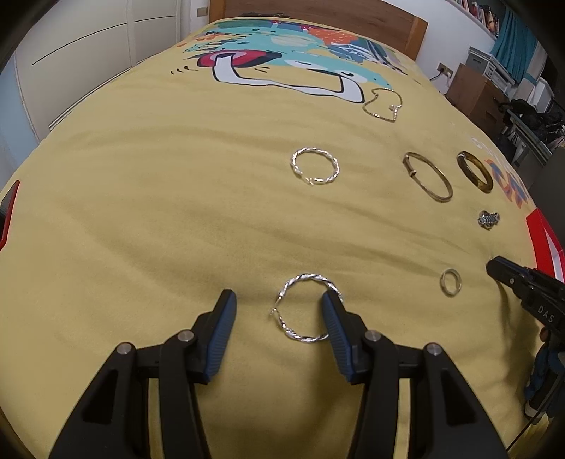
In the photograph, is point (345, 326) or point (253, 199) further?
point (253, 199)

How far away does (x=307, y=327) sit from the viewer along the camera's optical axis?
104 millimetres

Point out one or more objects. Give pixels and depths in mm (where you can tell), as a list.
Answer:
- yellow bedspread [141, 212]: 126 mm
- twisted silver hoop [306, 307]

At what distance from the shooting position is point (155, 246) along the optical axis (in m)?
0.12

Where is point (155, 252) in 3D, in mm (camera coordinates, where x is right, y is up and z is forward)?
(-73, -8, 113)

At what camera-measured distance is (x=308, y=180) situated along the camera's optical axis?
152 millimetres

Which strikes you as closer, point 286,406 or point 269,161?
point 286,406

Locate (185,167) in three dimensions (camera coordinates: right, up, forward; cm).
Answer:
(-7.2, 5.4, 14.9)

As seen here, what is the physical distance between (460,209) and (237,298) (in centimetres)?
22.4

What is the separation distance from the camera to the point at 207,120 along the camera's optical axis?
185mm

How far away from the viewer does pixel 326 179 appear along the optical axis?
0.508ft

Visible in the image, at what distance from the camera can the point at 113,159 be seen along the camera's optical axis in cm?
15.3

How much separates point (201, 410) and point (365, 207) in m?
0.16

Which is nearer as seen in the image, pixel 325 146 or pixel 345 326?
pixel 345 326

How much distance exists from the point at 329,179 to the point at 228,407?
0.16m

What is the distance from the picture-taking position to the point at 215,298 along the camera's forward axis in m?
0.11

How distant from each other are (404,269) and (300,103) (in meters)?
0.21

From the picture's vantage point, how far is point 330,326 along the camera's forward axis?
0.09 meters
